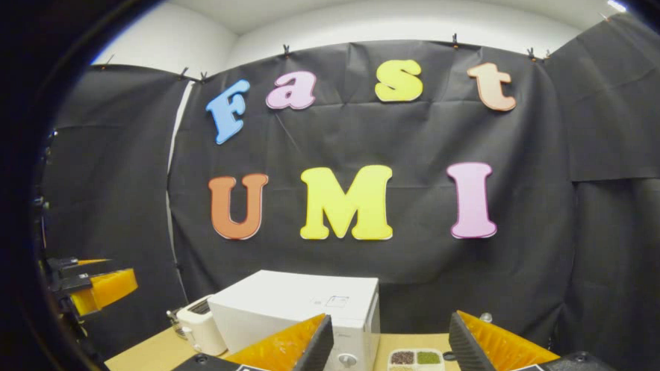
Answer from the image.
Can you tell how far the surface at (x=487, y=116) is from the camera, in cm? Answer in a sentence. The camera sees the surface at (x=487, y=116) at a depth of 75.5 centimetres.
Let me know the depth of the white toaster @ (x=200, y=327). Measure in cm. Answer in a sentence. The distance from the camera to the white toaster @ (x=200, y=327) is 50.9 centimetres.
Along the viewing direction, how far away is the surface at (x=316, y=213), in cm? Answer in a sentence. The surface at (x=316, y=213) lies at roughly 92.5 centimetres from the camera.
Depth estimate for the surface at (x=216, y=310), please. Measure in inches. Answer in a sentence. Measured from the camera, the surface at (x=216, y=310) is 19.8 inches away.
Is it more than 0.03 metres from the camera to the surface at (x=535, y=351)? yes
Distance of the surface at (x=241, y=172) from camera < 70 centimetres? no
